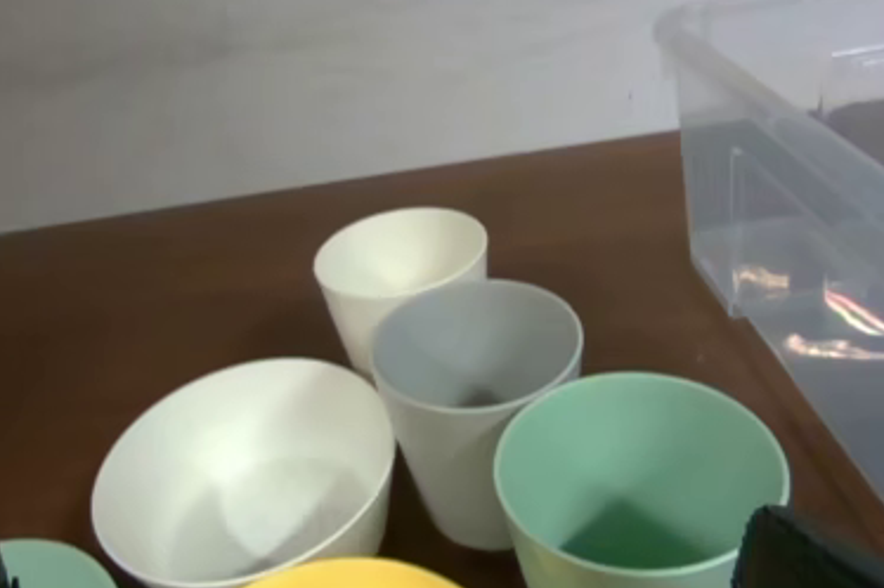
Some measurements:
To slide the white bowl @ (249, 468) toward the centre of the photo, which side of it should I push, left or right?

left

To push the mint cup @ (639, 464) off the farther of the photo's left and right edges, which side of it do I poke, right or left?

right

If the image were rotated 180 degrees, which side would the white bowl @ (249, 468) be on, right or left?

right

